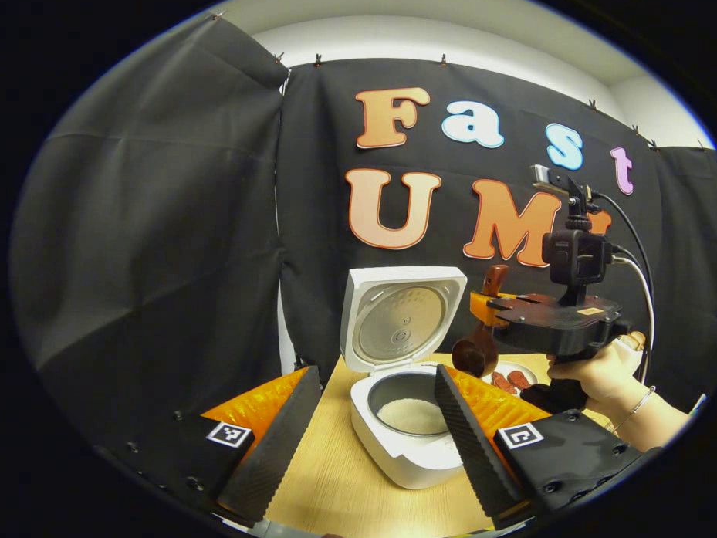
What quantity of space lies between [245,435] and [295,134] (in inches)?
40.67

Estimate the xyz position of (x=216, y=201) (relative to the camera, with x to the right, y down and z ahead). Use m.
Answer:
(-0.415, -0.218, 0.607)

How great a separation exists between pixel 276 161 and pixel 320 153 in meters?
0.18

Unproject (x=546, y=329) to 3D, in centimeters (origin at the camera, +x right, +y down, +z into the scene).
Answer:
(13.1, 4.9, 13.1)

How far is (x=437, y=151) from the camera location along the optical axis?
0.74 meters

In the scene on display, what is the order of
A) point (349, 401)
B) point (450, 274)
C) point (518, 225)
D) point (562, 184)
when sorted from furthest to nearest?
point (518, 225), point (349, 401), point (450, 274), point (562, 184)

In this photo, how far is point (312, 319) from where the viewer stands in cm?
105.8

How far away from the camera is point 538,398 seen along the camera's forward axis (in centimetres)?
16.6

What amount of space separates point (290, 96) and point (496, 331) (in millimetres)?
1136

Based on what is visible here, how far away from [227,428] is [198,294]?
0.64m

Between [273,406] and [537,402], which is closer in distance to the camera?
[273,406]

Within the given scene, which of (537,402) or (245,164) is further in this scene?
(245,164)

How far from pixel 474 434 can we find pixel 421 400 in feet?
1.82

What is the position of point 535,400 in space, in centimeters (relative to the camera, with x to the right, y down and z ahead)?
(17.8, 15.5, 16.9)

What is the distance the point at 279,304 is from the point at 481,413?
3.363 ft

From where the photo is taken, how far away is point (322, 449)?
394mm

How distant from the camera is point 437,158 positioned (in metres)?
0.75

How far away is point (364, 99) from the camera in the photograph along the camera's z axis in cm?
74.2

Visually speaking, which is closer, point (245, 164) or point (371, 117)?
point (245, 164)

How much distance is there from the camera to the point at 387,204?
0.84 metres

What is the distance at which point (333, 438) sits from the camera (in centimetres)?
43.4

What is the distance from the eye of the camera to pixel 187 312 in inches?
20.94

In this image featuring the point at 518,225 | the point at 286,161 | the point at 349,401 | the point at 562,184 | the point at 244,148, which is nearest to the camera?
the point at 562,184
